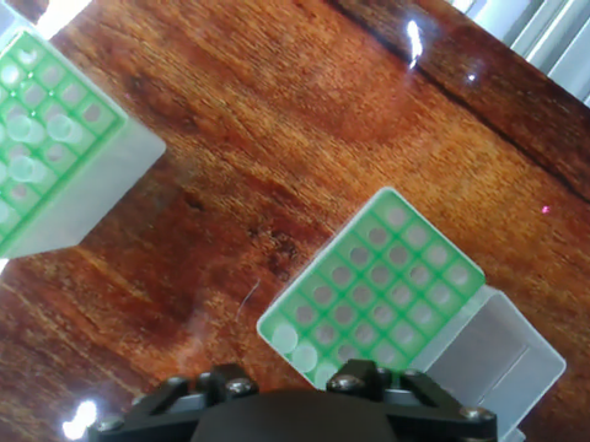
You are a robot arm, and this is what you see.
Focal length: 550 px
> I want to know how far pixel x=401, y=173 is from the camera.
18.5 in
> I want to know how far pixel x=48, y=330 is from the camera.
18.7 in
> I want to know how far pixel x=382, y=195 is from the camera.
13.3 in
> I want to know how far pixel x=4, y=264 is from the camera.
18.7 in
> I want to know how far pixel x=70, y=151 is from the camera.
13.4 in
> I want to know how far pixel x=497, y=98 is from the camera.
18.4 in
